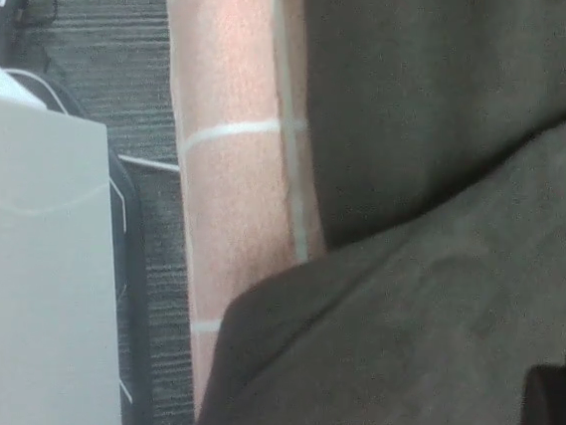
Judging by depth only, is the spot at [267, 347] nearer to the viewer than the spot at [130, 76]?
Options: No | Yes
Yes

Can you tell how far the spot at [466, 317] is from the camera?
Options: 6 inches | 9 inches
9 inches

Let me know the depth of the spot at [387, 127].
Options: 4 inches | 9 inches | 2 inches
9 inches

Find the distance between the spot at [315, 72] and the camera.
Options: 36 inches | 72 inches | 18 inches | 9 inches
9 inches

